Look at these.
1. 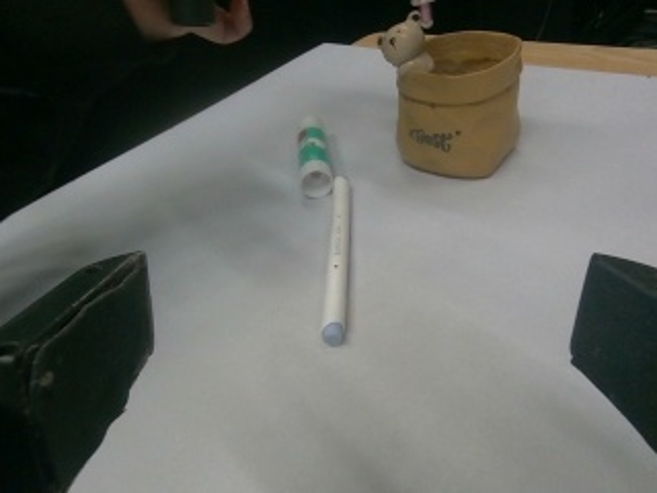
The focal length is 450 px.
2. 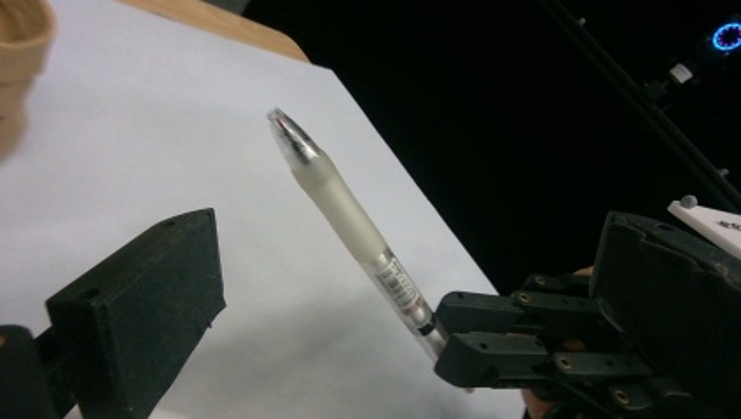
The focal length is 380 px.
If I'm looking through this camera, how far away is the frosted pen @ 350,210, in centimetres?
11.5 cm
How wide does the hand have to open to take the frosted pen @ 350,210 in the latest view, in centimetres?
1.2 cm
